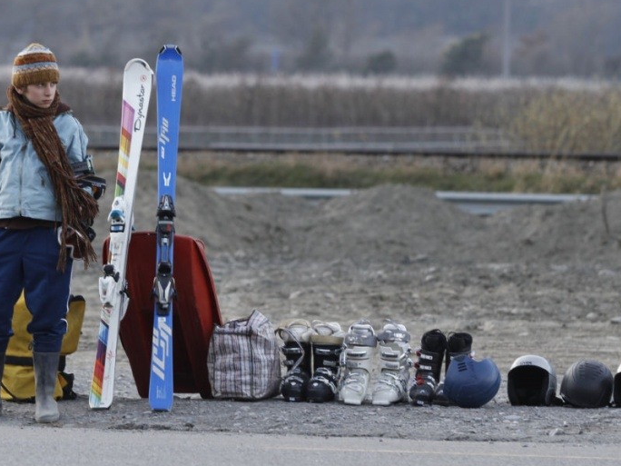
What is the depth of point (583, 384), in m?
17.078
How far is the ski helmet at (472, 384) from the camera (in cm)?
1687.5
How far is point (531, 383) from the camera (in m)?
17.500
